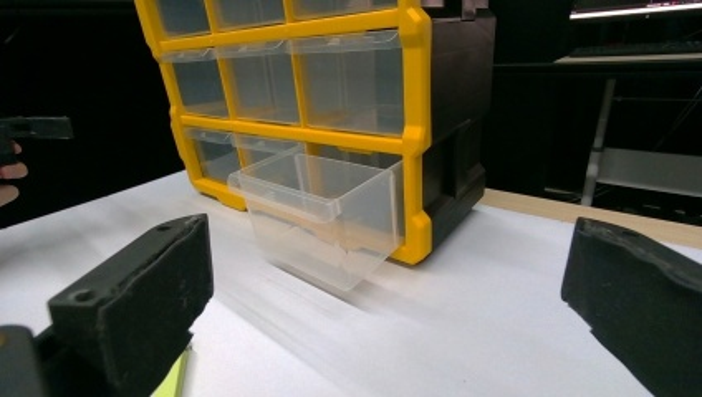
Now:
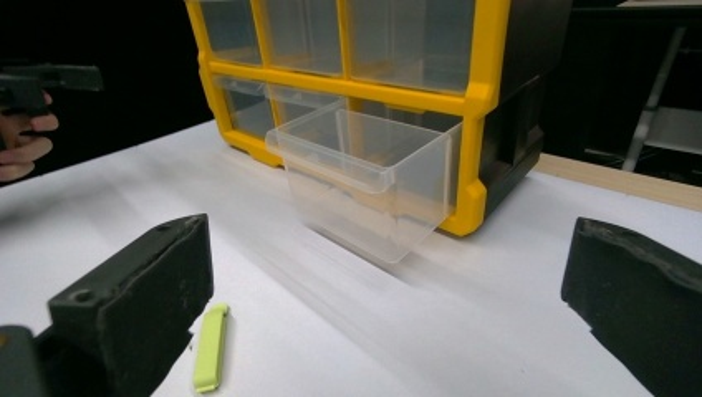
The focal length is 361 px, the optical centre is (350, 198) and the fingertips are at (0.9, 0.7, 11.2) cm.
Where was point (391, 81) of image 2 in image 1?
[342, 128]
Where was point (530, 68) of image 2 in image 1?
[461, 113]
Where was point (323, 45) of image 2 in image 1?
[286, 99]
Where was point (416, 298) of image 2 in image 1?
[370, 322]
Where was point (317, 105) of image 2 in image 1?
[277, 150]
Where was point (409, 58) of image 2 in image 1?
[362, 108]
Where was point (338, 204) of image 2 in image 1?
[300, 241]
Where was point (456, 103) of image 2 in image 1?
[396, 144]
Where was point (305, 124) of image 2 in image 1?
[266, 167]
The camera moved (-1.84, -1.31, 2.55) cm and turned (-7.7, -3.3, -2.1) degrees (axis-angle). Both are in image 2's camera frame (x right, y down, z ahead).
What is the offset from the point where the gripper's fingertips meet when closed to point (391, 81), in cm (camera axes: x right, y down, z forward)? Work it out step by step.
In image 1: (342, 128)
Lens distortion: small
With the camera's turn undone = (342, 128) rotated by (7.7, 3.3, 2.1) degrees = (366, 76)
Shift in x = 366 - 391 = -25 px
Pixels from centre = 366 - 350 = 16 px
Depth = (focal length * move right - pixels from centre * move ahead) / shift = (361 * (-1.84) - 16 * 2.55) / (-25) = (-664.24 - 40.8) / (-25) = -705.04 / (-25) = 28.2 cm
Right of the camera = (x - centre x) * depth / focal length = (391 - 350) * 28.2 / 361 = 3.2 cm
Down from the camera = (y - centre y) * depth / focal length = (81 - 198) * 28.2 / 361 = -9.1 cm
Offset = (right, down, depth) - fingertips = (3.2, -9.1, 28.2) - (0.9, 0.7, 11.2) = (2.3, -9.8, 17.0) cm
Between the fingers? no
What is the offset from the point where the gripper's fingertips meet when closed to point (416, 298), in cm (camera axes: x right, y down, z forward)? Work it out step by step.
In image 1: (370, 322)
Lens distortion: small
With the camera's turn undone = (370, 322) rotated by (7.7, 3.3, 2.1) degrees = (386, 271)
Shift in x = 386 - 416 = -30 px
Pixels from centre = 386 - 350 = 36 px
Depth = (focal length * move right - pixels from centre * move ahead) / shift = (361 * (-1.84) - 36 * 2.55) / (-30) = (-664.24 - 91.8) / (-30) = -756.04 / (-30) = 25.2 cm
Right of the camera = (x - centre x) * depth / focal length = (416 - 350) * 25.2 / 361 = 4.6 cm
Down from the camera = (y - centre y) * depth / focal length = (298 - 198) * 25.2 / 361 = 7.0 cm
Offset = (right, down, depth) - fingertips = (4.6, 7.0, 25.2) - (0.9, 0.7, 11.2) = (3.7, 6.3, 14.0) cm
Between the fingers? no
